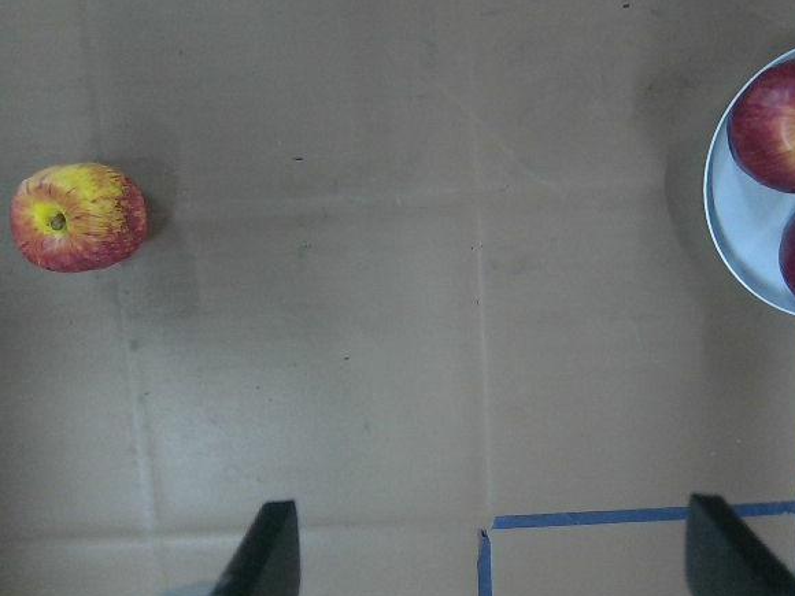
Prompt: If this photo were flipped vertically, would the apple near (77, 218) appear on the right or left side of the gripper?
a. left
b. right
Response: a

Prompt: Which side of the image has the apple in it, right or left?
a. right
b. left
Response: b

